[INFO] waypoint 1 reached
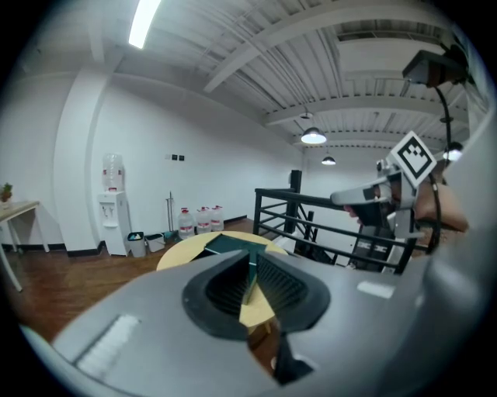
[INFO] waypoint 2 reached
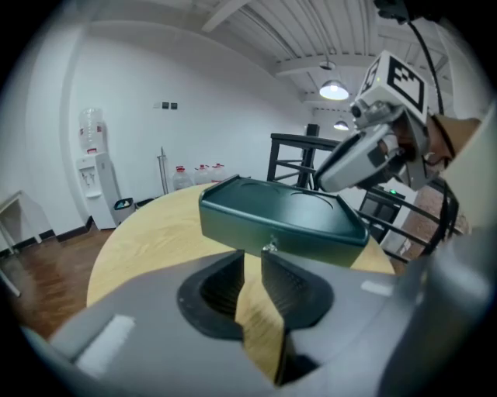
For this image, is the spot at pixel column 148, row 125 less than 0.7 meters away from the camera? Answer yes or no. No.
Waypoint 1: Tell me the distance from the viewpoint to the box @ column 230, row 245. Roughly 0.47 meters.
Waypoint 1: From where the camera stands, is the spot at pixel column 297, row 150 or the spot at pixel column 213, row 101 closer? The spot at pixel column 213, row 101.
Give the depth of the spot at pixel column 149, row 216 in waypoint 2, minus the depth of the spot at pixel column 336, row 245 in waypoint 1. -3.99 meters.
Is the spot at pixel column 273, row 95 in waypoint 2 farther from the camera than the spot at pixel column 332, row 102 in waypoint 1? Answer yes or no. Yes.
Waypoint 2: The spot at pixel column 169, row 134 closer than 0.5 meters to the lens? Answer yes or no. No.
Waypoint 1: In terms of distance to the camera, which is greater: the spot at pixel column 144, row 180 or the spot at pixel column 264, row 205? The spot at pixel column 264, row 205.
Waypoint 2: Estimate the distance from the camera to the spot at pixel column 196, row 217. Roughly 0.24 meters.
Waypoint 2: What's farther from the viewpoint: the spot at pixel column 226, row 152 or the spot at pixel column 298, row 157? The spot at pixel column 298, row 157.
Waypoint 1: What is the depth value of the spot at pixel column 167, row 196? Roughly 1.58 meters.
